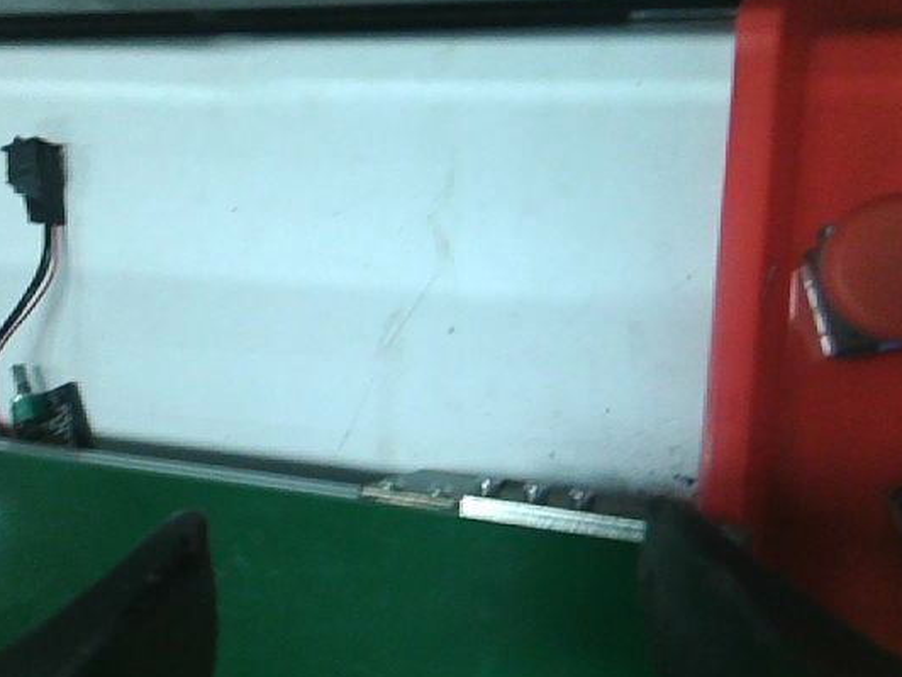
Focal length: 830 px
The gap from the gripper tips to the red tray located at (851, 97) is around 0.25 m.
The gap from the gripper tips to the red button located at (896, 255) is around 0.16 m.
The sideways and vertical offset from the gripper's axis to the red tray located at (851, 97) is 0.14 m to the right and 0.05 m up.
